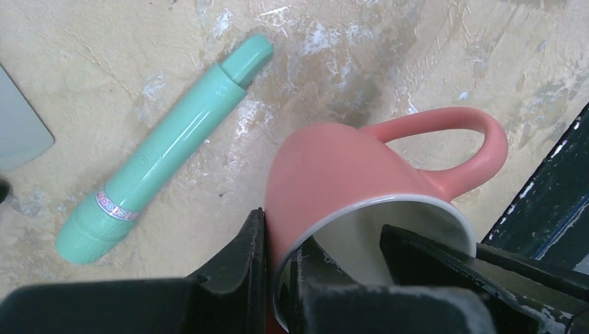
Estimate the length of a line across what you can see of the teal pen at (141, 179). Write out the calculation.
Real size ≈ 23.2 cm
Edges: (65, 258), (271, 45)
Size in the image = √((271 − 65)² + (258 − 45)²) = 296 px
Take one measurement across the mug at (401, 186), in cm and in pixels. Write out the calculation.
Real size ≈ 10.1 cm
Edges: (269, 237), (507, 146)
Size in the image = √((507 − 269)² + (237 − 146)²) = 255 px
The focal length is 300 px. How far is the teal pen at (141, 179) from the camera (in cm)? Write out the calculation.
Depth = focal length × real size ÷ size in the image = 300 × 23.2 ÷ 296 = 23.5 cm
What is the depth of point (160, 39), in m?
0.22
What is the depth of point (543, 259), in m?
0.32
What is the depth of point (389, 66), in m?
0.24
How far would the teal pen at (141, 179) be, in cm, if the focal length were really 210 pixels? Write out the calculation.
Depth = focal length × real size ÷ size in the image = 210 × 23.2 ÷ 296 = 16.5 cm
